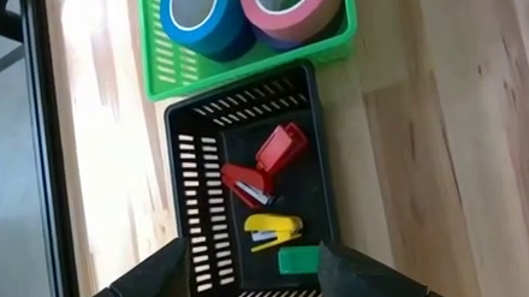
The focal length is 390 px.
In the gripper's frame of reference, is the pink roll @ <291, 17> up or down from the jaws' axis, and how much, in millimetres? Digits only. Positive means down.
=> -77
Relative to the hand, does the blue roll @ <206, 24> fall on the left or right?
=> left
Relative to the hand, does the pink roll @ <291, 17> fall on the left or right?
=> right
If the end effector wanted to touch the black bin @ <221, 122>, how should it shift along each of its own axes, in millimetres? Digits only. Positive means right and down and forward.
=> [-10, -8, +203]
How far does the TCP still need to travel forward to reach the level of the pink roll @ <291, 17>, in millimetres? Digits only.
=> 156
